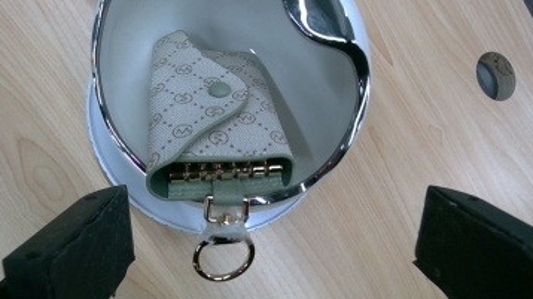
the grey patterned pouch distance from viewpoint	136 mm.
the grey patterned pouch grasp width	57 mm.
